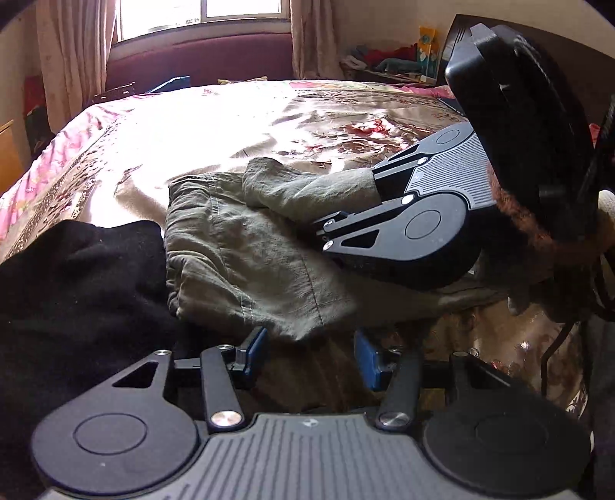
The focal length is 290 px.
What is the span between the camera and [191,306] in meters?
0.146

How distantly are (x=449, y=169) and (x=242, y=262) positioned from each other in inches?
5.59

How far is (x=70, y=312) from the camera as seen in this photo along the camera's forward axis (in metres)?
0.132

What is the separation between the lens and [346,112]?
609mm

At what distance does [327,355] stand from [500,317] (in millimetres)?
160

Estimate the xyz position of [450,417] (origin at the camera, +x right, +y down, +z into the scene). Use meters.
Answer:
(0.034, 0.036, 0.057)

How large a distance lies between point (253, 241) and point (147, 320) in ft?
0.316

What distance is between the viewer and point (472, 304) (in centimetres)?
21.4

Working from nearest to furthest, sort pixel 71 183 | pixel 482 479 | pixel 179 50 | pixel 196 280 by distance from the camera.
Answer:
pixel 482 479 → pixel 196 280 → pixel 71 183 → pixel 179 50

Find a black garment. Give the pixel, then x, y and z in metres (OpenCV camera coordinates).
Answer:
[77,277], at (-0.162, 0.007, 0.151)

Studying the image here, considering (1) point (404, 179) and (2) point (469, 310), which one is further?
(2) point (469, 310)

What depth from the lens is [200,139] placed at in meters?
0.443

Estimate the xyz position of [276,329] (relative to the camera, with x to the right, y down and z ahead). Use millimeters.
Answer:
(-20, 37, 169)

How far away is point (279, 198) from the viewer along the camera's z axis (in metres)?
0.221

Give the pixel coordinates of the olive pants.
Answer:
(246,246)

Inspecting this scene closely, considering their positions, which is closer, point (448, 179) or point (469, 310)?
point (448, 179)

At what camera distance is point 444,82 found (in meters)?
1.329

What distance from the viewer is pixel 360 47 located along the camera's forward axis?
1.787 meters

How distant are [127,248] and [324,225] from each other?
0.478 ft
